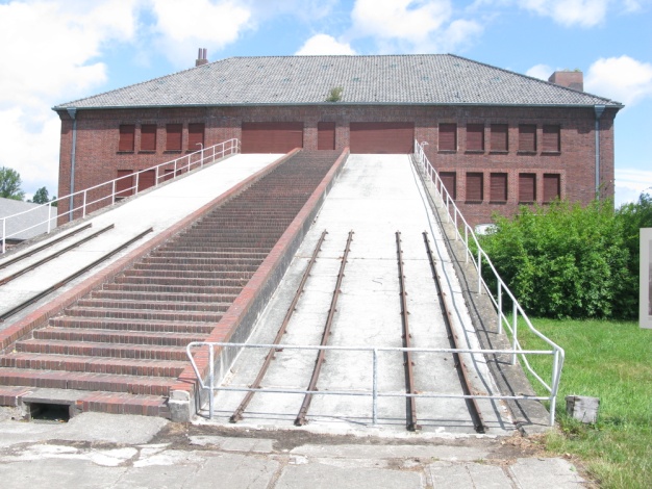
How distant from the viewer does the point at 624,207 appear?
1758 cm

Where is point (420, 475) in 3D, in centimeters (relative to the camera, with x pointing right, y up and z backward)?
(91, -224, -570)

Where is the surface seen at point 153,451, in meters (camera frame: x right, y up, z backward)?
(-1.86, -2.24, -6.38)

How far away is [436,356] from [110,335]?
17.3ft

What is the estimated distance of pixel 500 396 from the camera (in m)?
7.25

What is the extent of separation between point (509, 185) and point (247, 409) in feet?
86.6

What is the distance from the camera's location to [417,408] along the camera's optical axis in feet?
25.3

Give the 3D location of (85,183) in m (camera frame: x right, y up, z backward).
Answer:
(-13.96, 3.54, -34.28)

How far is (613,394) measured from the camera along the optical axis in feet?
27.4

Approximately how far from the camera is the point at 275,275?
1208 cm

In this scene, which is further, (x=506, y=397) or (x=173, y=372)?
(x=173, y=372)

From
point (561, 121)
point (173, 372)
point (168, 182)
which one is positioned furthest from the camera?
point (561, 121)

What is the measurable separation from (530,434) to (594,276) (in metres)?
9.96

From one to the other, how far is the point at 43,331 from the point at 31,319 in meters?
0.30

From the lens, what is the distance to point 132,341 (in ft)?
30.7

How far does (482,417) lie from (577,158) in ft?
88.6

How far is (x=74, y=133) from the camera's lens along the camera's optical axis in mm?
34312

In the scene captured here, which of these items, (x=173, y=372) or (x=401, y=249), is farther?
(x=401, y=249)

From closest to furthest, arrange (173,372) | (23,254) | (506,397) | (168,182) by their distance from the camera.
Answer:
(506,397)
(173,372)
(23,254)
(168,182)

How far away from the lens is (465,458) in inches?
242

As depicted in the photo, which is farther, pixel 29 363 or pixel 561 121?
pixel 561 121

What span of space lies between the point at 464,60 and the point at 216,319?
32080 mm

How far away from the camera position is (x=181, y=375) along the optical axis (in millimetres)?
7828
